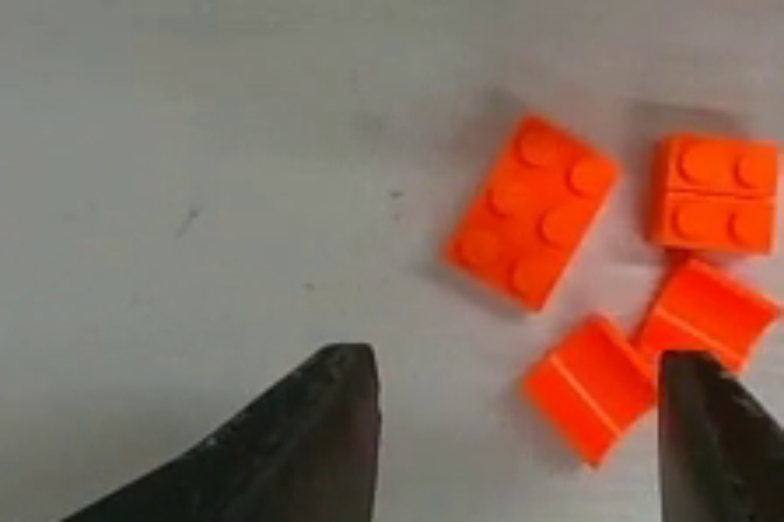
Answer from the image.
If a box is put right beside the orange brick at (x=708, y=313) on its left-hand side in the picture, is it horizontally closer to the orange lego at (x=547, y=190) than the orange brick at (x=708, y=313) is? yes
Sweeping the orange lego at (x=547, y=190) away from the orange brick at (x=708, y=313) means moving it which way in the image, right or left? left
